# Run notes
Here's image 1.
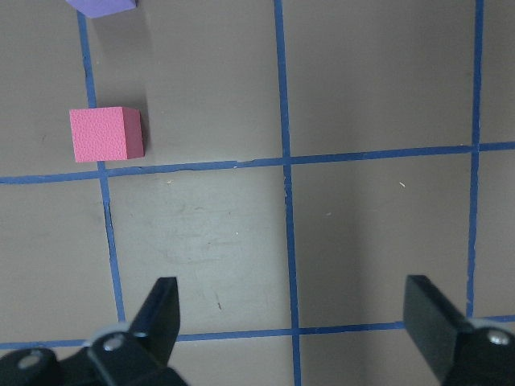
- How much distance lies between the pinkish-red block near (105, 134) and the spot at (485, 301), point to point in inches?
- Around 21.0 inches
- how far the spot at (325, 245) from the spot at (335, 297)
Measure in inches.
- Around 3.0 inches
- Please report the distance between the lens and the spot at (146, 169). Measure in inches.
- Around 19.2 inches
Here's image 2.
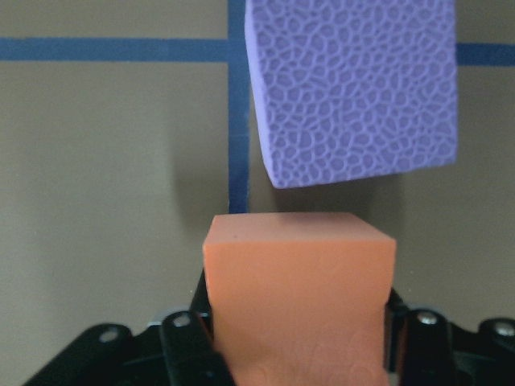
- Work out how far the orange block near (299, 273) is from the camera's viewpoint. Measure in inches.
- Around 4.6 inches
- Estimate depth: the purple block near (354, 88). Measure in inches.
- Around 4.3 inches
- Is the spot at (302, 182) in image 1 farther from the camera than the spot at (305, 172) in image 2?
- Yes
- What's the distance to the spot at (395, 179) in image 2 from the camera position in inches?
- Around 7.3 inches
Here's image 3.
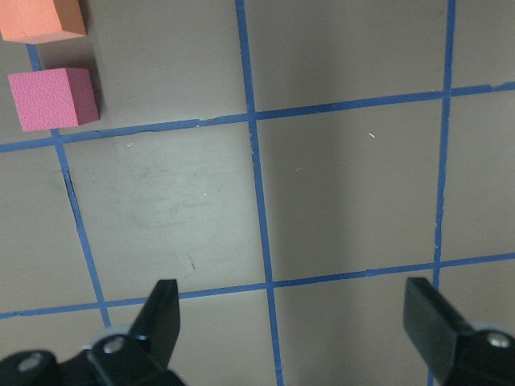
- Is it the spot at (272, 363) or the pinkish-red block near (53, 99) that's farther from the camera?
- The spot at (272, 363)
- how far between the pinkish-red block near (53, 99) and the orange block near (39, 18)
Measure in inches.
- Around 3.1 inches
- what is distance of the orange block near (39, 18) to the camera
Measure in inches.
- Around 14.7 inches
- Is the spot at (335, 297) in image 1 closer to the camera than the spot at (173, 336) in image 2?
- No
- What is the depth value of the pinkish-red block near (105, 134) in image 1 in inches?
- Around 16.5 inches
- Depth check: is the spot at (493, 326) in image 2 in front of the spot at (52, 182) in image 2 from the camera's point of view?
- Yes
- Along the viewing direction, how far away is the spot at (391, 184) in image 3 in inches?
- Around 19.5 inches
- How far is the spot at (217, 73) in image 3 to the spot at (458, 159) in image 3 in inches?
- Around 12.8 inches
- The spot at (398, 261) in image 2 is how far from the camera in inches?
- Around 7.7 inches
